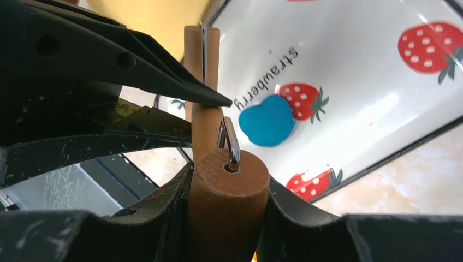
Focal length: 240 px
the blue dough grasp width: 7.1 cm.
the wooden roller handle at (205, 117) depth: 15.0 cm.
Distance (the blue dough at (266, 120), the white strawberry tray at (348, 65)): 11.7 cm.
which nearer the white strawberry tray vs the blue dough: The white strawberry tray.
